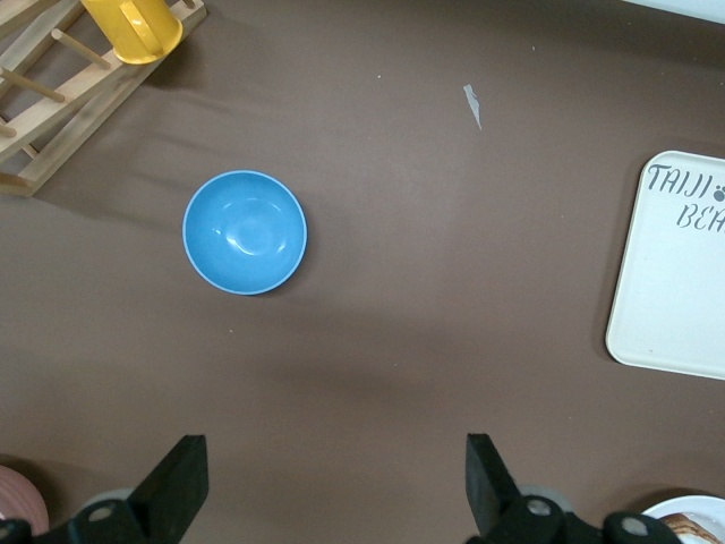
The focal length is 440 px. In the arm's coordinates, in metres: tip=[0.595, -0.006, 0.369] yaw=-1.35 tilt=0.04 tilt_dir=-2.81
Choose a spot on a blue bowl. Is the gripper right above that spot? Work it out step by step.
Blue bowl: at (245, 227)
Going straight down, the gripper lands at: (356, 287)
Gap right in the image ≈ -0.129 m
Gap up in the image ≈ 0.076 m
Image right, in the arm's axes = (cos(yaw), sin(yaw)) = (cos(-1.35), sin(-1.35)) = (0.219, -0.976)
Image up, in the arm's axes = (-sin(yaw), cos(yaw)) = (0.976, 0.219)
Move = gap right * image right + gap up * image up = -0.129 * (0.219, -0.976) + 0.076 * (0.976, 0.219) = (0.046, 0.143) m
Target = tip + move = (0.595, -0.006) + (0.046, 0.143) = (0.641, 0.137) m
Distance to move = sqrt(0.046^2 + 0.143^2) = 0.150 m
Lined up (within 0.02 m)? 0.150 >= 0.02, so no
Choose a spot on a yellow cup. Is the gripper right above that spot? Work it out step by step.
Yellow cup: at (142, 28)
Going straight down, the gripper lands at: (356, 287)
Gap right in the image ≈ -0.194 m
Gap up in the image ≈ 0.265 m
Image right, in the arm's axes = (cos(yaw), sin(yaw)) = (cos(-1.35), sin(-1.35)) = (0.219, -0.976)
Image up, in the arm's axes = (-sin(yaw), cos(yaw)) = (0.976, 0.219)
Move = gap right * image right + gap up * image up = -0.194 * (0.219, -0.976) + 0.265 * (0.976, 0.219) = (0.216, 0.247) m
Target = tip + move = (0.595, -0.006) + (0.216, 0.247) = (0.811, 0.241) m
Distance to move = sqrt(0.216^2 + 0.247^2) = 0.328 m
Lined up (within 0.02 m)? 0.328 >= 0.02, so no
